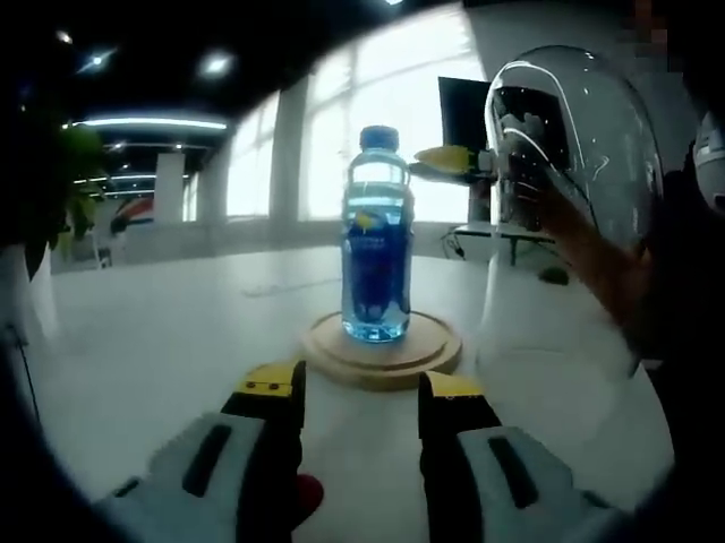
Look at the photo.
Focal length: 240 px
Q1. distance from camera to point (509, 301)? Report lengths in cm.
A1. Depth: 40.4 centimeters.

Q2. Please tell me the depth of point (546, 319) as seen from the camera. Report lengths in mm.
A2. Looks like 298 millimeters.

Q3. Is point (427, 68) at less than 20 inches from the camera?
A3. No.

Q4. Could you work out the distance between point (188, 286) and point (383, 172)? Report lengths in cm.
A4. Roughly 50.8 centimeters in a straight line.

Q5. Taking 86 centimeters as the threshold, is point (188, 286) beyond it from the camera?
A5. No.

